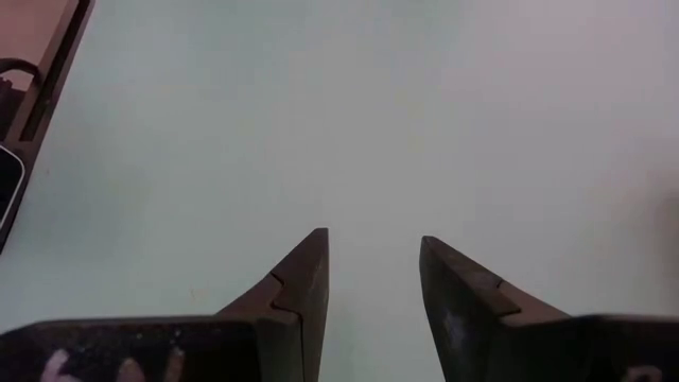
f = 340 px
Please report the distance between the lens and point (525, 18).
27.2 centimetres
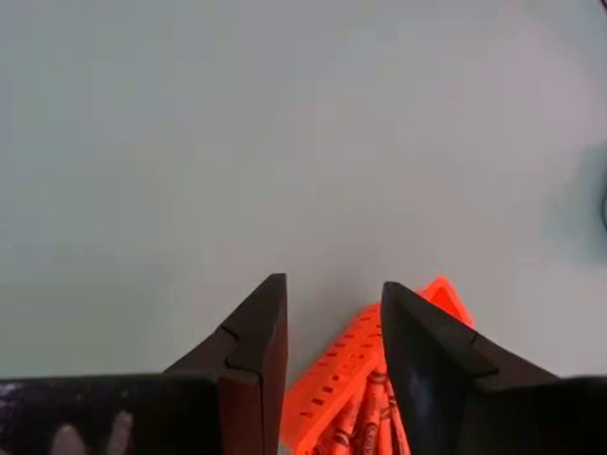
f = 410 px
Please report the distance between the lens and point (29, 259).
15.7 centimetres
